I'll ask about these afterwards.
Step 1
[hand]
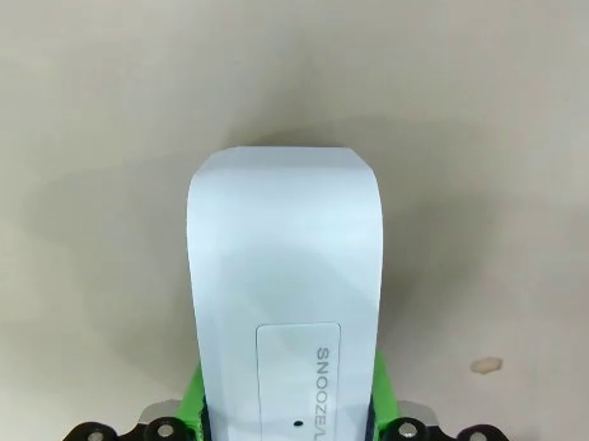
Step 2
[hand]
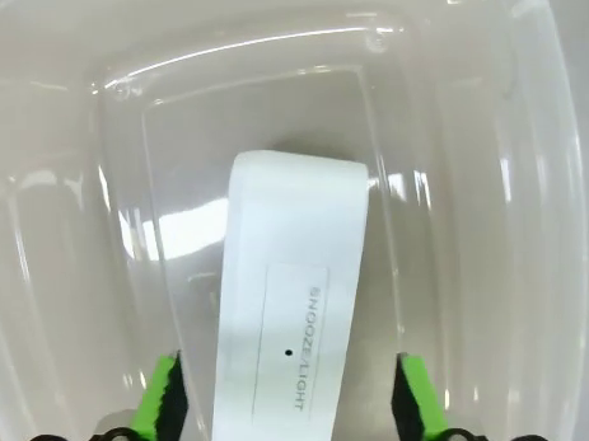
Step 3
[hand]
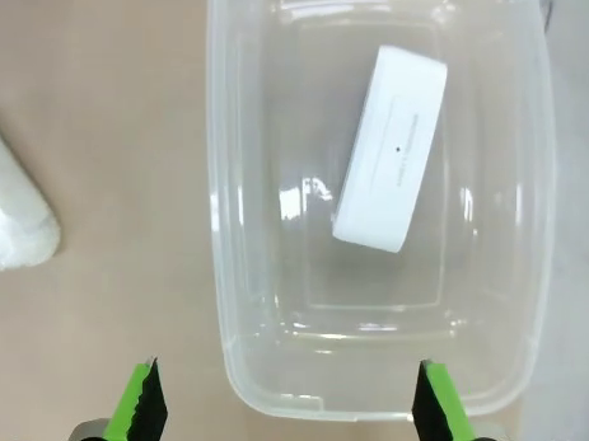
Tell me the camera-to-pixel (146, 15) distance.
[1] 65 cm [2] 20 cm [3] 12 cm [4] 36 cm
4
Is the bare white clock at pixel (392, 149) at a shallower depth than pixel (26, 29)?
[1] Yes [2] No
1
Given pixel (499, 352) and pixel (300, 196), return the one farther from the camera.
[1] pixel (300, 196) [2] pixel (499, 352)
1
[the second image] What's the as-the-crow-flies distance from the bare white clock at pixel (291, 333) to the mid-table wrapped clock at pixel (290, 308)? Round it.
1 cm.
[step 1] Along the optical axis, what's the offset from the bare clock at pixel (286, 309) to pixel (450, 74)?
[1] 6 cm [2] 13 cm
1
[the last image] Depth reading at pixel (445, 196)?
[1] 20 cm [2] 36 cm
2
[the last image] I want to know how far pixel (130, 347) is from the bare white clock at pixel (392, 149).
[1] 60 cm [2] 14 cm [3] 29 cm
3
